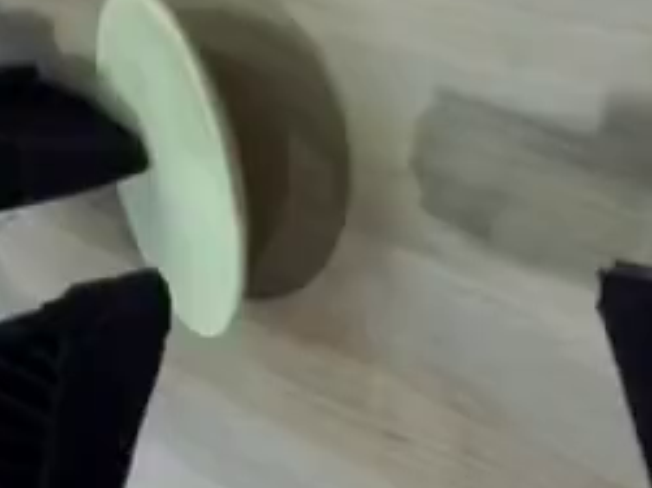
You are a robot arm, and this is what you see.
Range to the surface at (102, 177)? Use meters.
around 0.319m
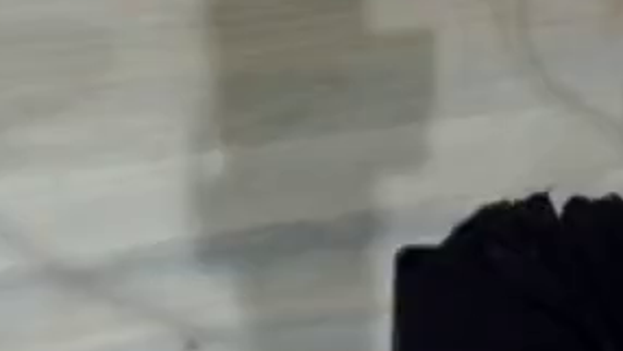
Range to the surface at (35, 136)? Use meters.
around 0.414m
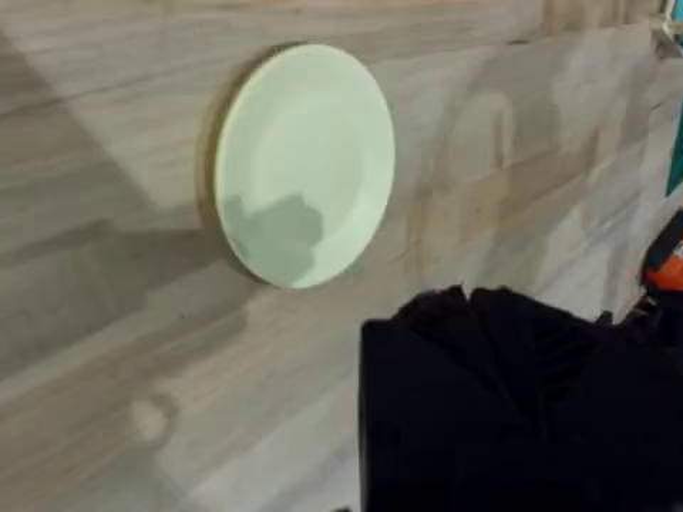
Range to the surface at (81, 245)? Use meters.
around 0.188m
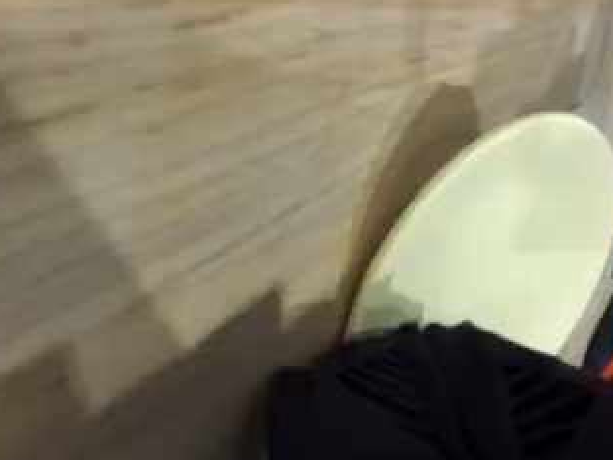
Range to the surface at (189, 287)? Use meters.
around 0.123m
